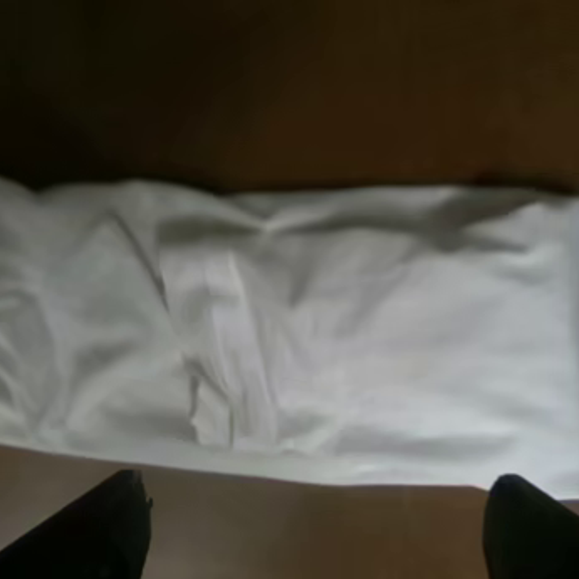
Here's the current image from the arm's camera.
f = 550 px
forward gap from fingertips along the gripper's pointing direction to the whole white T-shirt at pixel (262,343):
21.9 cm
end effector lateral offset to the whole white T-shirt:
left by 3.4 cm
